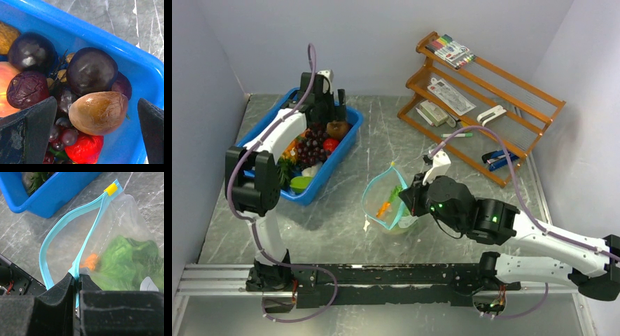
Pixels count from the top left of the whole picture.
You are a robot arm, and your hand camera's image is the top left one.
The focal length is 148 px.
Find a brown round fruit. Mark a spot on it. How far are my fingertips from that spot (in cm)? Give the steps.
Where the fingertips would meet: at (96, 100), depth ~ 14.9 cm
Brown round fruit: at (98, 112), depth ~ 16.1 cm
Forward = object depth - fingertip depth = 16.1 - 14.9 = 1.2 cm
Right of the fingertips ~ 0.2 cm
Down from the fingertips ~ 1.5 cm
Straight-line distance = sqrt(forward**2 + right**2 + down**2) = sqrt(1.2**2 + 0.2**2 + 1.5**2) = 1.9 cm
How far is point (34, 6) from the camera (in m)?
0.14
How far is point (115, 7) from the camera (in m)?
0.29
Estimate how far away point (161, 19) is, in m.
0.30
